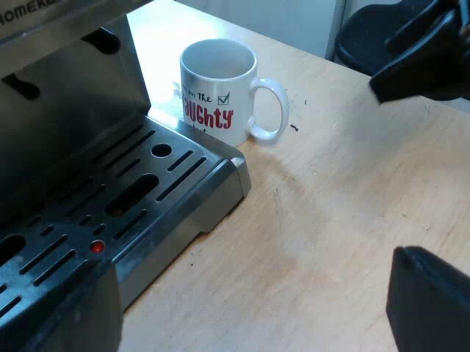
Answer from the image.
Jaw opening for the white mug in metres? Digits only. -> 0.107
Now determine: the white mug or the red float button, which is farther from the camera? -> white mug
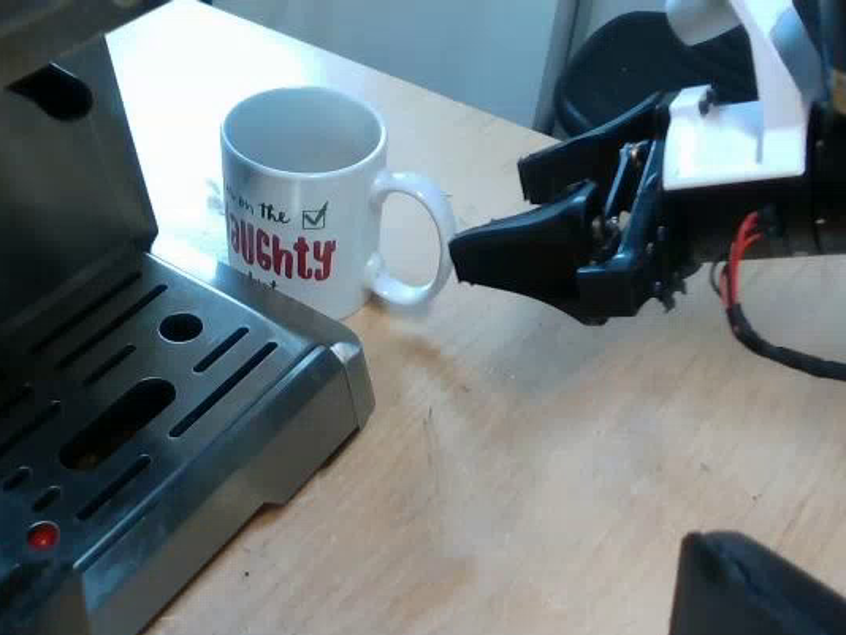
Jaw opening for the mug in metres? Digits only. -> 0.107
